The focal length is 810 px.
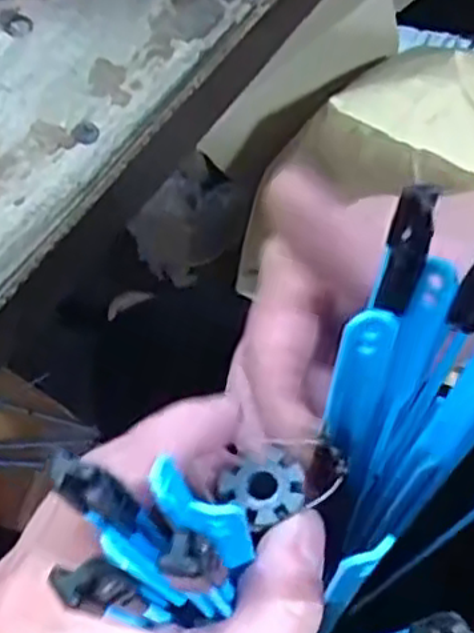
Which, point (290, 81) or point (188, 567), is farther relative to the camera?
point (290, 81)

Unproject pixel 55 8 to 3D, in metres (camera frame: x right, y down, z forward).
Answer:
(-0.064, -0.107, 0.290)

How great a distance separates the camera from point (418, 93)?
2.427ft

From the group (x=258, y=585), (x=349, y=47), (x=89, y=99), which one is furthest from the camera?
(x=349, y=47)

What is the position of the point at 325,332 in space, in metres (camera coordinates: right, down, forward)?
(0.029, 0.006, 0.265)

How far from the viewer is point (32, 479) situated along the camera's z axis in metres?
1.028

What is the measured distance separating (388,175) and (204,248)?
32.1cm

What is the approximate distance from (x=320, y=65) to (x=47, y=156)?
0.690m

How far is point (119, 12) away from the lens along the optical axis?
0.952 ft

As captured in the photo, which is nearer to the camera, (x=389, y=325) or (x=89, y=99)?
(x=389, y=325)

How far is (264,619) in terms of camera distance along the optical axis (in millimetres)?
173

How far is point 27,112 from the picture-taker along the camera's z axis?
26.9cm

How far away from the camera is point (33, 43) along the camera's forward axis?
0.926 feet

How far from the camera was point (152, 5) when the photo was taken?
291 mm

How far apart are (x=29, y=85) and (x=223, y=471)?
0.151 metres

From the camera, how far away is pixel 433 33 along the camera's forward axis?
1065mm

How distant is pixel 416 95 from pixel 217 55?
486 mm

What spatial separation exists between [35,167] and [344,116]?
47.5 centimetres

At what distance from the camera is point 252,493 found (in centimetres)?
20.0

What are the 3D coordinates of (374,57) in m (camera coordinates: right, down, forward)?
(0.145, -0.271, 0.884)

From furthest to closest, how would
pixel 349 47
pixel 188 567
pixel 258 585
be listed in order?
pixel 349 47
pixel 258 585
pixel 188 567

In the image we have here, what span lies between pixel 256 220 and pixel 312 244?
556mm

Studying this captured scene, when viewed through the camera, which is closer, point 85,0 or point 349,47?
point 85,0
